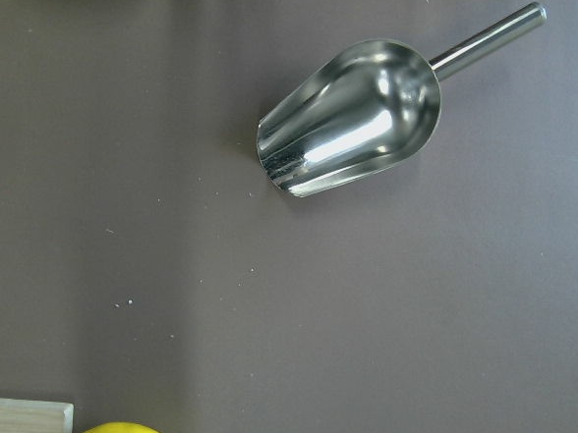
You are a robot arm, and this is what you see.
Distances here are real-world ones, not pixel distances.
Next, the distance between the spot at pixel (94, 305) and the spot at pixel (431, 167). 12.0 inches
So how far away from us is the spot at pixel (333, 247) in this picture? 15.2 inches
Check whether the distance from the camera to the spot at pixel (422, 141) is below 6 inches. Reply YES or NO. NO
